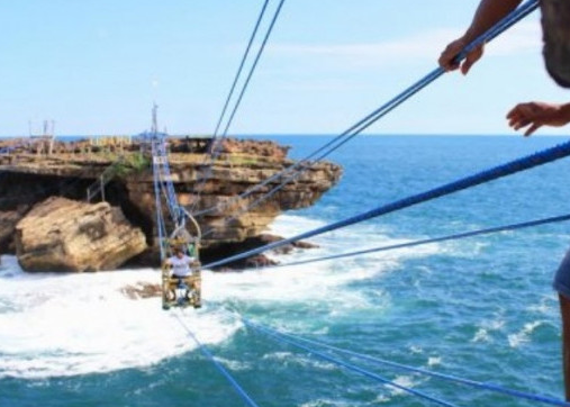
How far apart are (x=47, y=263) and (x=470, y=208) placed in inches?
1915

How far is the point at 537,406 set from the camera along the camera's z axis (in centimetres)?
1849

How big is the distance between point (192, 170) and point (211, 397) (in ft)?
46.9

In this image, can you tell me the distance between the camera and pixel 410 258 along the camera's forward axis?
131 ft

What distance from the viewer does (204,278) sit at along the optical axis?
33451 millimetres

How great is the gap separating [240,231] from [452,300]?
9.86 m

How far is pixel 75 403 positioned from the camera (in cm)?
1911

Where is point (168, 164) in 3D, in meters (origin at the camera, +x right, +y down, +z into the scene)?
(-5.13, -1.71, 31.87)

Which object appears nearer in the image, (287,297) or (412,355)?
(412,355)

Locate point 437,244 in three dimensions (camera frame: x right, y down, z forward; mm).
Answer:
(9819, 2637, 45731)

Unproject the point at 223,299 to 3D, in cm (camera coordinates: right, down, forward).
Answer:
(-251, 391, 2936)

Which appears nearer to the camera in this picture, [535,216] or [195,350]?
[195,350]

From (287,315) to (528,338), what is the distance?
875cm

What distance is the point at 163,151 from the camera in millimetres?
32621

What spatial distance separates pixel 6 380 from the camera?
2062cm

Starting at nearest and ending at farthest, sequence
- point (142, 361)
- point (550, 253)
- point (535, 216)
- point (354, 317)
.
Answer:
point (142, 361)
point (354, 317)
point (550, 253)
point (535, 216)

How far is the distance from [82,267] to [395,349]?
14919 mm

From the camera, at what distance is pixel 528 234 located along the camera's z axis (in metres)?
48.3

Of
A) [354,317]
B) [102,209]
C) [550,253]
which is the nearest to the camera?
[354,317]

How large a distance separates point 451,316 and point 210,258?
1263cm

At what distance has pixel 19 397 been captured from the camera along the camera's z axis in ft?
63.9

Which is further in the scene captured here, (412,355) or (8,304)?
(8,304)

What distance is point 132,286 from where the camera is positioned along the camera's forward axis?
29.7 meters
